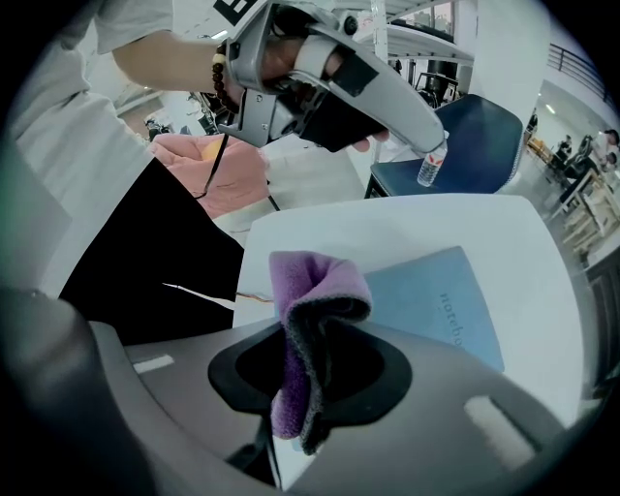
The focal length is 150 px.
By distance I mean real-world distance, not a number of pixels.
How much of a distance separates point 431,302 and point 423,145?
136mm

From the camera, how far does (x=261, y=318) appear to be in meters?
0.139

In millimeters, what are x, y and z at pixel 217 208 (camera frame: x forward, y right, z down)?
(810, -589, -227)

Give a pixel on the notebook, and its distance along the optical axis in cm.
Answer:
(436,299), 11.4 cm

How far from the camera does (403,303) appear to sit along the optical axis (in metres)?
0.120

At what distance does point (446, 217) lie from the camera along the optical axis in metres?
0.157

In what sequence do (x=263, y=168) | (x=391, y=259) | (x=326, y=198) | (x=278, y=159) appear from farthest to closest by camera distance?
(x=278, y=159) → (x=326, y=198) → (x=263, y=168) → (x=391, y=259)

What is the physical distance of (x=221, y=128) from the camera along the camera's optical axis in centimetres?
11.3

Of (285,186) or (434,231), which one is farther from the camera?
(285,186)

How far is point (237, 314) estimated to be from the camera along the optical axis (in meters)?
0.146

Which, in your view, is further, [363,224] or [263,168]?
[263,168]

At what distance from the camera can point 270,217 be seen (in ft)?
0.677

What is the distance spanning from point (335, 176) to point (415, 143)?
4.630 ft

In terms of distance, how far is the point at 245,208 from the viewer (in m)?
1.315

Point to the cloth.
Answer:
(311, 290)

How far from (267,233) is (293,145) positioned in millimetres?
2145

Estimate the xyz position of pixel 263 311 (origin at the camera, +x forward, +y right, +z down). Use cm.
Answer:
(14.2, -5.1, 7.0)

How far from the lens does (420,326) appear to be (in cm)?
10.6

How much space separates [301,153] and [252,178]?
119.2 centimetres
